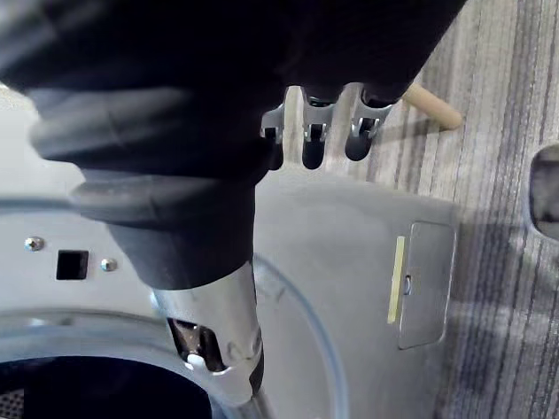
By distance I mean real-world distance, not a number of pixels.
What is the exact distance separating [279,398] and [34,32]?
11.57 inches

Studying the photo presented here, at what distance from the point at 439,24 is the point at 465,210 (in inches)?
19.70

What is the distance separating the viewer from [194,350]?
65 mm

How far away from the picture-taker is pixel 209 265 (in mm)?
62

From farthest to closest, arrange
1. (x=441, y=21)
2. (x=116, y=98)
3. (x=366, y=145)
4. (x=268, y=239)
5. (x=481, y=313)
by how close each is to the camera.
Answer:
(x=481, y=313)
(x=268, y=239)
(x=366, y=145)
(x=441, y=21)
(x=116, y=98)

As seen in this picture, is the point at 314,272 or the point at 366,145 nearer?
the point at 366,145

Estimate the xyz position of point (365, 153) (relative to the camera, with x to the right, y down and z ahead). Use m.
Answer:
(0.052, -0.034, 0.164)

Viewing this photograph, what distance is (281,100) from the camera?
0.07m

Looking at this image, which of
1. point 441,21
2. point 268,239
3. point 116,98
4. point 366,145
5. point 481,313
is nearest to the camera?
point 116,98

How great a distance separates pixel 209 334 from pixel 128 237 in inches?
1.19

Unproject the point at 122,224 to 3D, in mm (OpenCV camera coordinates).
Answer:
(-33, 3, 56)

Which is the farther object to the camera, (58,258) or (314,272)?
(314,272)

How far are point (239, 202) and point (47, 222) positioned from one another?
0.572ft

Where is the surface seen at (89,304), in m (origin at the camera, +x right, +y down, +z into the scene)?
(-0.124, 0.062, 0.169)

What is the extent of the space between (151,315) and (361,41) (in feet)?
0.67

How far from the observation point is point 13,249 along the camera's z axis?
156 mm

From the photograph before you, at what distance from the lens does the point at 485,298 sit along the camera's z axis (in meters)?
0.45

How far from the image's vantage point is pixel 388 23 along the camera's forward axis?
0.06 m

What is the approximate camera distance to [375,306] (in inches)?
14.00

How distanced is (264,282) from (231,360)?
0.582ft

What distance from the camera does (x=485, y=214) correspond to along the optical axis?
1.536ft

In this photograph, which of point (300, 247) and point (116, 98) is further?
point (300, 247)

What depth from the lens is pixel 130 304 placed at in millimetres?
183
